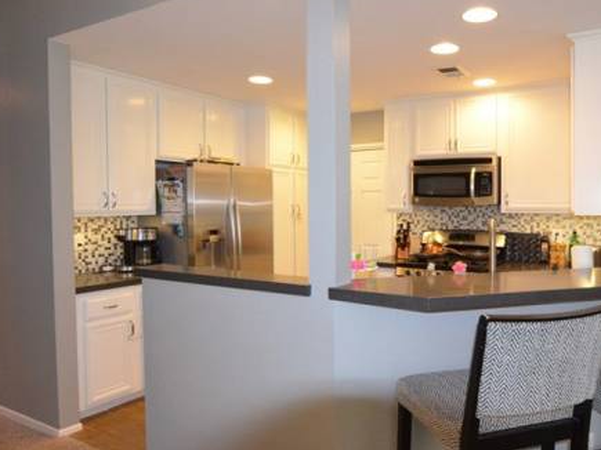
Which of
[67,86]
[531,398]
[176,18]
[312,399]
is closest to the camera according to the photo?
[531,398]

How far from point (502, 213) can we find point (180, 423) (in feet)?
10.1

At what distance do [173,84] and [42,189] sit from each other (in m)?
1.39

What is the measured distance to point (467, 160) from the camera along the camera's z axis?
4.29 meters

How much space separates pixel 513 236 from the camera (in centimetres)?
444

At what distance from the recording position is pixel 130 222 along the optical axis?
14.6 feet

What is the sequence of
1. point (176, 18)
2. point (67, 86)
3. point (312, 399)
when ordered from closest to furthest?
point (312, 399) → point (176, 18) → point (67, 86)

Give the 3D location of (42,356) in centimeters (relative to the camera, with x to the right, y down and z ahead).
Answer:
(-149, 77, 334)

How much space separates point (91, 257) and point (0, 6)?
1.75m

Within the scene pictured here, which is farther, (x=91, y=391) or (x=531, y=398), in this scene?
(x=91, y=391)

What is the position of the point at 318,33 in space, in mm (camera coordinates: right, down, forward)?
(72, -709, 2021)

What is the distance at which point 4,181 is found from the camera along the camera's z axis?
11.5 feet

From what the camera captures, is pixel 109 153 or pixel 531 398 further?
pixel 109 153

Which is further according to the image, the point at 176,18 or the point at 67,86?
the point at 67,86

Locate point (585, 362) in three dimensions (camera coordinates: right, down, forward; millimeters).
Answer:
(814, 393, 1485)

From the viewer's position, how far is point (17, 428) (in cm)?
343

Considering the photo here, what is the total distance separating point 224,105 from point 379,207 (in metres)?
1.75

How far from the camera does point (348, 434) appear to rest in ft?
6.67

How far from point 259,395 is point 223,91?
2876mm

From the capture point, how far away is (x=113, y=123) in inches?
151

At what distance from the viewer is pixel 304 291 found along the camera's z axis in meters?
2.04

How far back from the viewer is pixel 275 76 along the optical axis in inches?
154

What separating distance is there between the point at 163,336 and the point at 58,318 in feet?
3.35
